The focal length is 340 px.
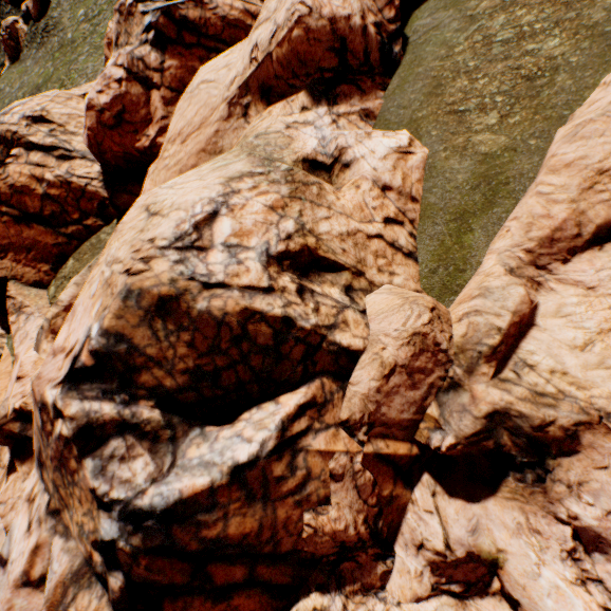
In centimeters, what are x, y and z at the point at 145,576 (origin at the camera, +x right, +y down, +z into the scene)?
(-319, 540, 682)

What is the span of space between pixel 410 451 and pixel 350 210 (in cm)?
705

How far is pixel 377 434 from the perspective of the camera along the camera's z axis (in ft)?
25.7

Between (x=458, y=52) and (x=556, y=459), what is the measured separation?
1397 cm

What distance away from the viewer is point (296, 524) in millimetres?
7254

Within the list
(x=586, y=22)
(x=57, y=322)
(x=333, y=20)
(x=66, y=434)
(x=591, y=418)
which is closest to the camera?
(x=591, y=418)

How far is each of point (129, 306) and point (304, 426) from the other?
15.4ft

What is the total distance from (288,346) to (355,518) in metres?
3.99

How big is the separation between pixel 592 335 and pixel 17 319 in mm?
29399

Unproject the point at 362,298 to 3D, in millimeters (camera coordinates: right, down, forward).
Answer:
(1522, -192, 9130)

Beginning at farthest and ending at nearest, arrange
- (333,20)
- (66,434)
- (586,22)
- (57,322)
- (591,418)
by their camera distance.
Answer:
(57,322)
(333,20)
(586,22)
(66,434)
(591,418)

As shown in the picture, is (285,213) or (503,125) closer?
(285,213)

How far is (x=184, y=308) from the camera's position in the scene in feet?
24.6

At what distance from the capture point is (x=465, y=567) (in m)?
7.29

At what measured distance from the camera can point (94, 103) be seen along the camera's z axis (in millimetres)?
20142

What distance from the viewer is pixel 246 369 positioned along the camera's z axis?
7.79 meters

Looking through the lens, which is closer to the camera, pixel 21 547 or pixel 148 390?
pixel 148 390

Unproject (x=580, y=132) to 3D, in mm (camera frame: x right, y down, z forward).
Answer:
(6192, -3893, 7595)

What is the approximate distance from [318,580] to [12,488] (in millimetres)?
17351

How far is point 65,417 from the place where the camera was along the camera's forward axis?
748 centimetres

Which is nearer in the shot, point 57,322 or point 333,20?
point 333,20

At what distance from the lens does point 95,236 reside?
23.1 m

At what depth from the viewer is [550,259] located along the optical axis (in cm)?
779
